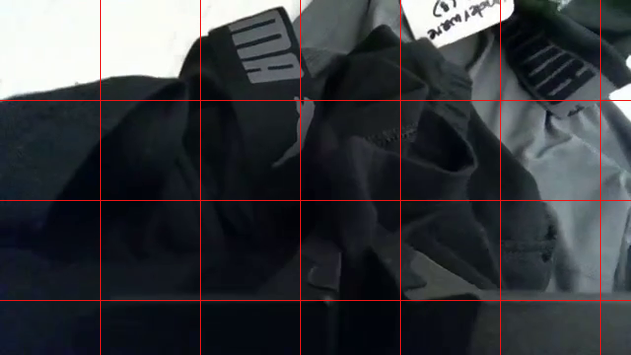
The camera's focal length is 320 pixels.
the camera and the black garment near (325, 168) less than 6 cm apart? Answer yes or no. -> No
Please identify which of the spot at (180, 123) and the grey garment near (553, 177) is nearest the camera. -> In the comparison between the spot at (180, 123) and the grey garment near (553, 177), the closer to the camera is the spot at (180, 123).
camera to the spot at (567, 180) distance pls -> In this image, the depth of the spot at (567, 180) is roughly 19.0 cm.
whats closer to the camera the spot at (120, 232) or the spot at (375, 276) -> In the depth comparison of the spot at (120, 232) and the spot at (375, 276), the closer one is the spot at (375, 276).
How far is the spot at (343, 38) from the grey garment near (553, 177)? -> The real-world distance between the spot at (343, 38) and the grey garment near (553, 177) is approximately 14.9 cm.
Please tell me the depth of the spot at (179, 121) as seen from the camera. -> The estimated depth of the spot at (179, 121) from the camera is 11.8 cm.
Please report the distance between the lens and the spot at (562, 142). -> The estimated depth of the spot at (562, 142) from the camera is 19.3 cm.
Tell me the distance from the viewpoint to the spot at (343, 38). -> Along the camera's viewing axis, the spot at (343, 38) is 17.6 cm out.
